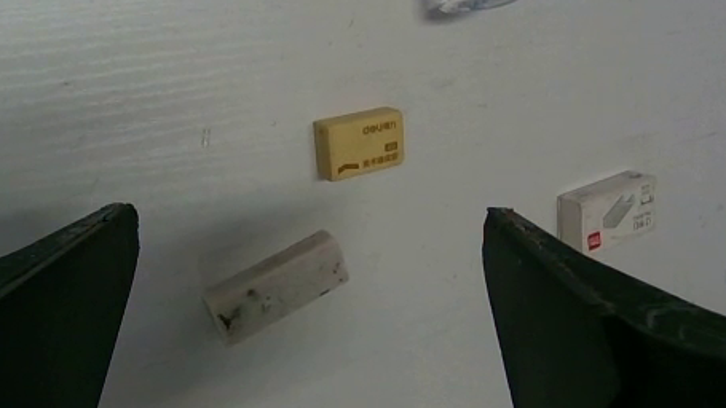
What distance separates the white eraser located at <608, 211> from the camera?
about 30.8 cm
How wide does the hand have to open to take the tan eraser located at <359, 144>?
about 2.3 cm
How long do you think the tan eraser located at <359, 144> is?
about 3.4 cm
For a two-finger grasp, how wide is the grey eraser located at <278, 284>?
about 2.2 cm
How far does the grey eraser located at <278, 284> extend at its longest?
about 5.4 cm
how far away is the table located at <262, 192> from the camera in this shot
about 23.3 cm
